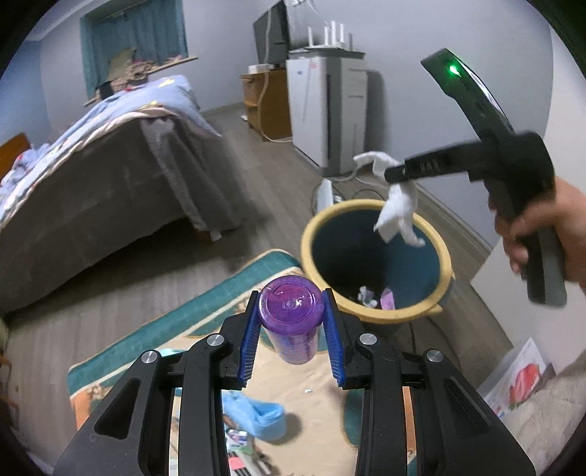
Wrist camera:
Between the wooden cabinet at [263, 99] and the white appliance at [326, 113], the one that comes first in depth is the white appliance.
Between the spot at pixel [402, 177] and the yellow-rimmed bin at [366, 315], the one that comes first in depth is the spot at pixel [402, 177].
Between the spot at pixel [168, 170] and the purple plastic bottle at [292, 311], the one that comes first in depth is the purple plastic bottle at [292, 311].
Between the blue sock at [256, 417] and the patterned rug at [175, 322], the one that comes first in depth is the blue sock.
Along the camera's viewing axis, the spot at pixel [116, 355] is 24.6 cm out.
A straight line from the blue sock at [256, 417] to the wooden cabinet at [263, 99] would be 152.6 cm long.
